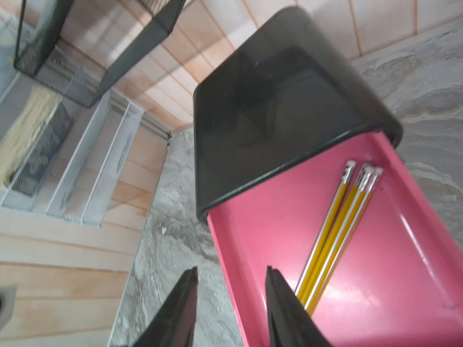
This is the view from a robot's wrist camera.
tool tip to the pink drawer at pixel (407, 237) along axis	5.4 cm.
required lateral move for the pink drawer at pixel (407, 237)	Right.
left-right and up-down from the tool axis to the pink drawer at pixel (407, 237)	Right: 13.5 cm and down: 2.8 cm.
